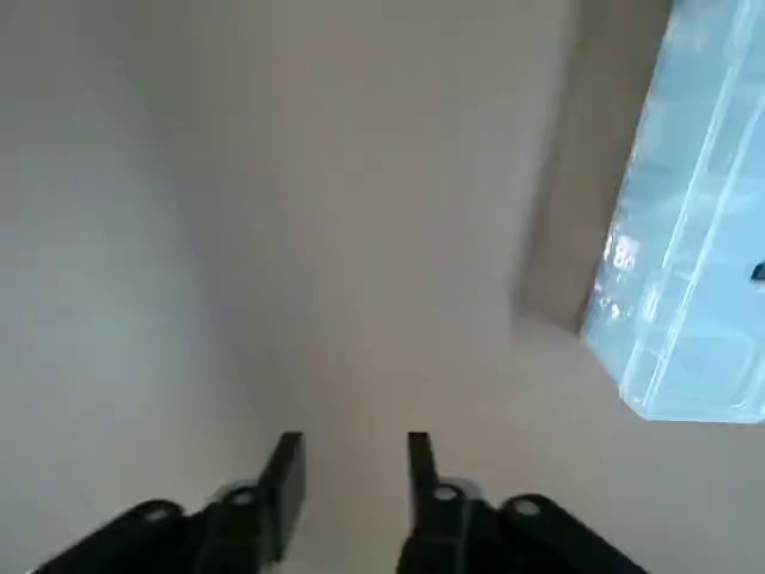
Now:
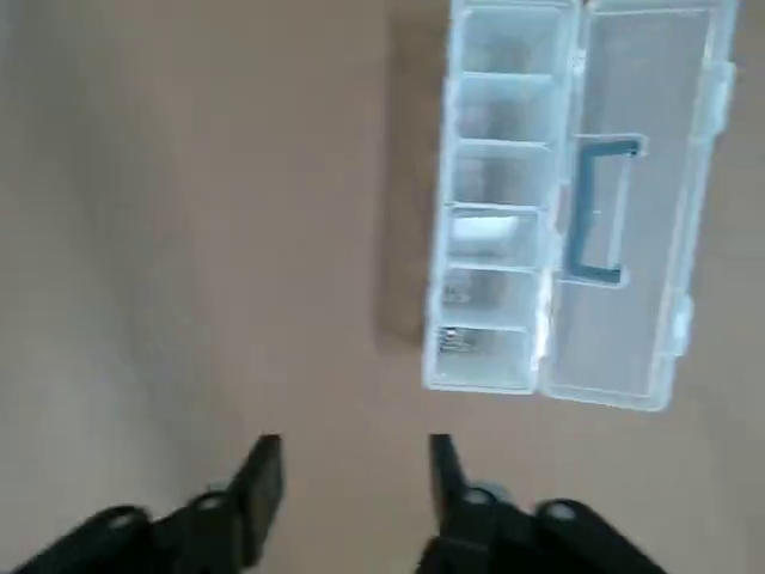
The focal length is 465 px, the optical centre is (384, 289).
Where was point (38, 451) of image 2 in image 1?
[104, 441]
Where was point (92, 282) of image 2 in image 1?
[163, 247]
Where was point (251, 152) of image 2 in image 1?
[390, 73]
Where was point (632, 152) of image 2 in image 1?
out of view
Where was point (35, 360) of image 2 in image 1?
[92, 341]
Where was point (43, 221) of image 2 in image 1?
[91, 163]
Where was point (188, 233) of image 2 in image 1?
[295, 185]
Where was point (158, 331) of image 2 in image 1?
[251, 309]
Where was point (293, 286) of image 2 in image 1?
[430, 257]
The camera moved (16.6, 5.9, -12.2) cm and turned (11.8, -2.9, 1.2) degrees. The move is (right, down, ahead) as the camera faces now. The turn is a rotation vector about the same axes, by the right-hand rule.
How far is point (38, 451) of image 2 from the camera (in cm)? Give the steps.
In image 1: (104, 441)
Lens distortion: small
With the camera's turn undone = (104, 441) rotated by (-11.8, 2.9, -1.2) degrees = (115, 556)
Parallax in y = 556 − 451 = 105 px
Pixels from centre = 556 − 289 = 267 px
Depth = (focal length × move down − pixels from centre × move ahead) / parallax = (465 × 5.9 − 267 × (-12.2)) / 105 = (2743.5 − (-3257.4)) / 105 = 6000.9 / 105 = 57.2 cm
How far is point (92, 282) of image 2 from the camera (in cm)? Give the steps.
In image 1: (163, 247)
Lens distortion: small
With the camera's turn undone = (163, 247) rotated by (-11.8, 2.9, -1.2) degrees = (191, 347)
Parallax in x = 191 − 92 = 99 px
Pixels from centre = 191 − 384 = -193 px
Depth = (focal length × move right − pixels from centre × move ahead) / parallax = (465 × 16.6 − (-193) × (-12.2)) / 99 = (7719 − 2354.6) / 99 = 5364.4 / 99 = 54.2 cm
